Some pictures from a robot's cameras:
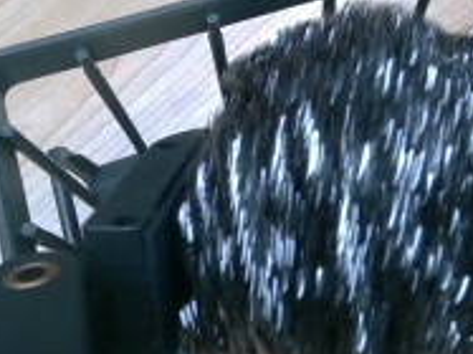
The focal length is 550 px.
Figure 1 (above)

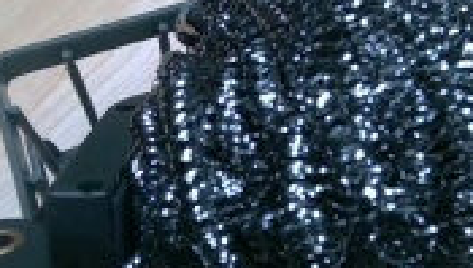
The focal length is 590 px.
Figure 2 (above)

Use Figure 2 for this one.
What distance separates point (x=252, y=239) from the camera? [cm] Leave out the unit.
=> 6.8
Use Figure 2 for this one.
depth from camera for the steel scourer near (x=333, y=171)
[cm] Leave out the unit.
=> 6.7
